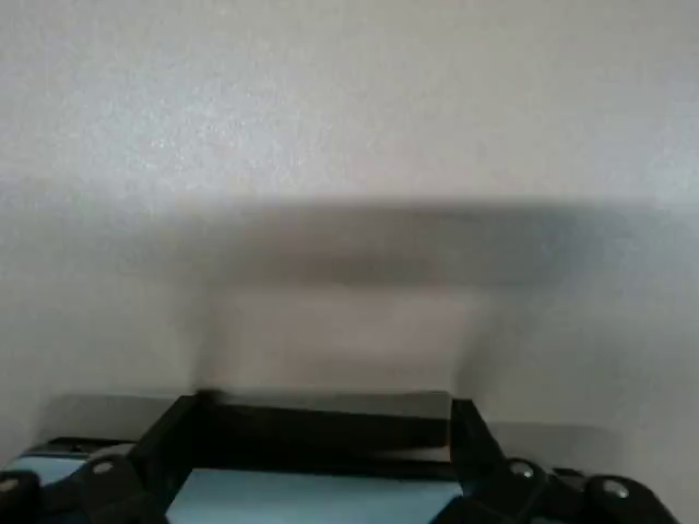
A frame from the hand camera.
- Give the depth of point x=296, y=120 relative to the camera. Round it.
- 13 cm.
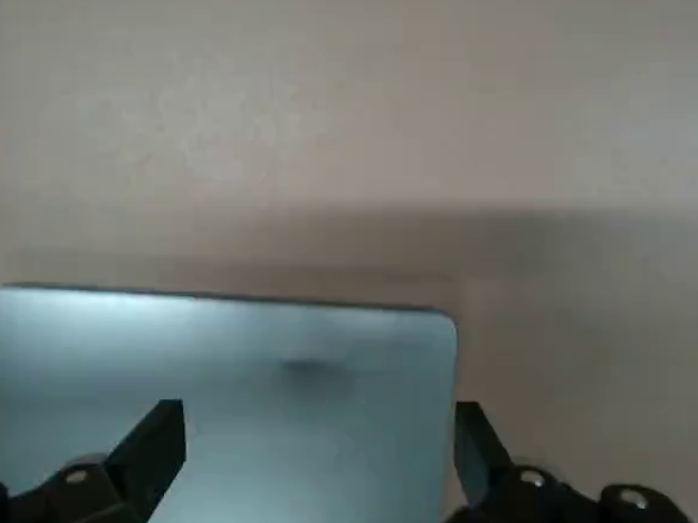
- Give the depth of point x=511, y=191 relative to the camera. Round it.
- 20 cm.
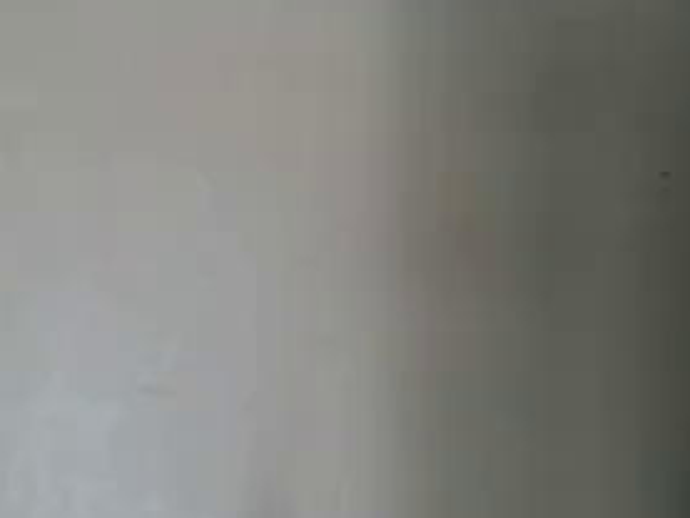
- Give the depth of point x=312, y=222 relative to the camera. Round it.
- 65 cm.
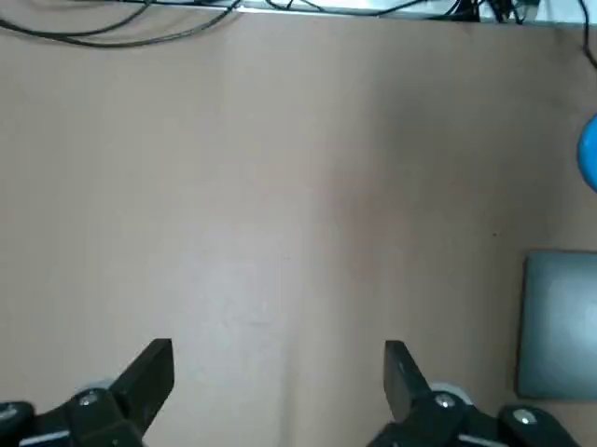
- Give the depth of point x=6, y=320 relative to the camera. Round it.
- 54 cm.
